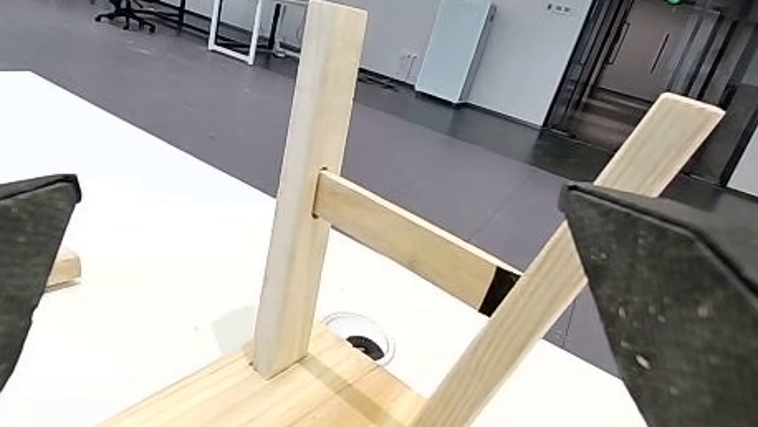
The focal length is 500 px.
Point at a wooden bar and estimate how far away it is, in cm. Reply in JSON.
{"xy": [331, 50], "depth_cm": 25.8}
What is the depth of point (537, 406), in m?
0.351
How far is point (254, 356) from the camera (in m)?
0.299
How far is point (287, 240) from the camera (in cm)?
28.4
